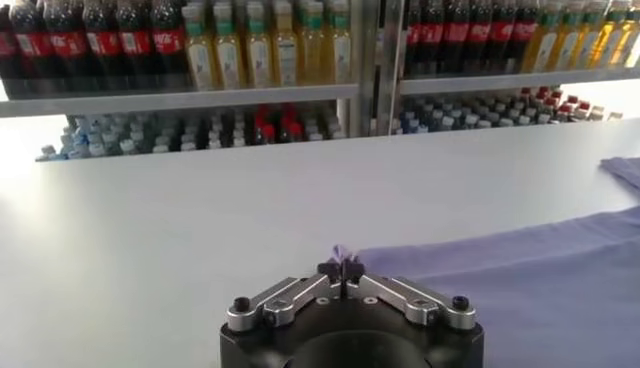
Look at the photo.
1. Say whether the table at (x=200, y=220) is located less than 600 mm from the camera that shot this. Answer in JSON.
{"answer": true}
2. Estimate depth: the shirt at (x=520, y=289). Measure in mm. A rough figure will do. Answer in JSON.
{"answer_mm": 215}
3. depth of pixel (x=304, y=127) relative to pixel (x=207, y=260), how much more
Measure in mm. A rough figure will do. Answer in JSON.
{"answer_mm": 815}
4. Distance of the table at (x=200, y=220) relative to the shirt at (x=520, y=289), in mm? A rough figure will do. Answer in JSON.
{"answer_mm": 241}
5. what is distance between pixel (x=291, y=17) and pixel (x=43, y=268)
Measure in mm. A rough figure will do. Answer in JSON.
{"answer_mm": 786}
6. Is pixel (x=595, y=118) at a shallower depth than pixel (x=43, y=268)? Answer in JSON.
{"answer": false}
